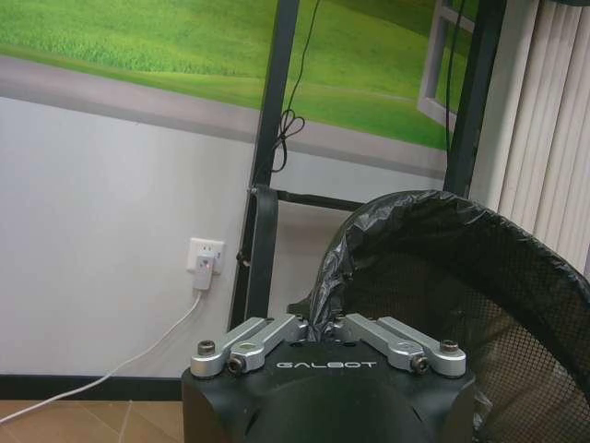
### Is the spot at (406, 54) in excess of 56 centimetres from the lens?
yes

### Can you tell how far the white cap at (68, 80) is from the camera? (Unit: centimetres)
This image doesn't seem to have a white cap in it.

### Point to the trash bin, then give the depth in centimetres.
(461, 276), 29.7 centimetres

